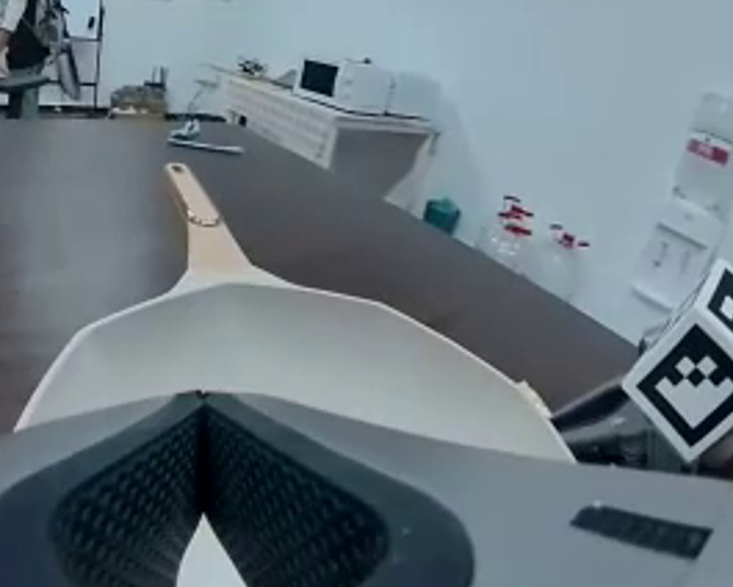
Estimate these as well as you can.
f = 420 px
Compared with the spot at (x=147, y=233), is the spot at (x=147, y=148) closer to the camera?
A: Yes
B: No
B
I want to know how far the spot at (x=532, y=103) is from the camera.
A: 1.2m
B: 2.5m
B
The spot at (x=4, y=294) to the spot at (x=532, y=62), how far?
A: 2.9m
B: 2.0m
A
Is it the case that the spot at (x=532, y=62) is closer to the camera than the spot at (x=4, y=294)?
A: Yes
B: No
B
depth of the spot at (x=338, y=67)
A: 1.3m
B: 2.1m
C: 3.3m
B
distance camera the spot at (x=524, y=170)
A: 3.8m
B: 2.6m
B
Estimate how far the spot at (x=147, y=233) lies from the spot at (x=524, y=170) in the physical scene.
A: 2.5m
B: 1.3m
A
